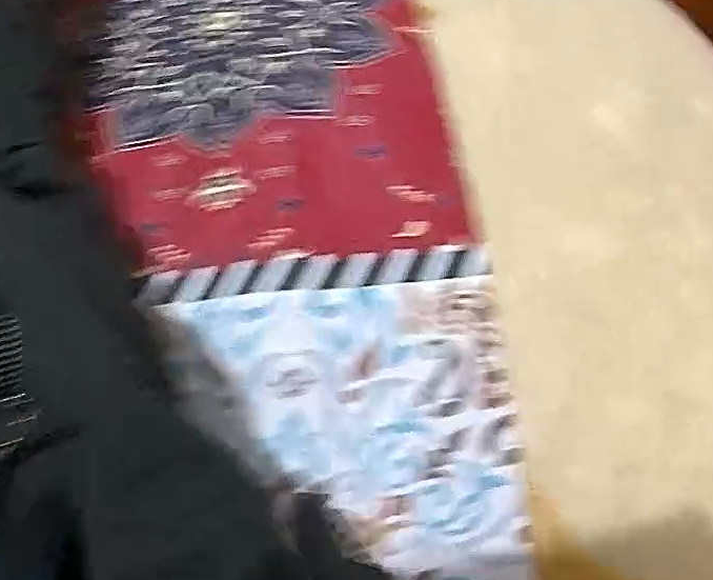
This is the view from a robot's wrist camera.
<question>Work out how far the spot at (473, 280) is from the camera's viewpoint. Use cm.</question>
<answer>Somewhere near 16.0 cm.</answer>
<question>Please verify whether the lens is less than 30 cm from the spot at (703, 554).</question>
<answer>yes</answer>
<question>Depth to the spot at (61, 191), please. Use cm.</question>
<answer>About 14.9 cm from the camera.</answer>
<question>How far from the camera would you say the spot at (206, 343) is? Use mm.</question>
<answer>It's about 148 mm away.</answer>
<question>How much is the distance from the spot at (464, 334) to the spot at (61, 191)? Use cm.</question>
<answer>My estimate is 10.5 cm.</answer>
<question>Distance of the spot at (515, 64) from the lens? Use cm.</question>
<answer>That's 19.2 cm.</answer>
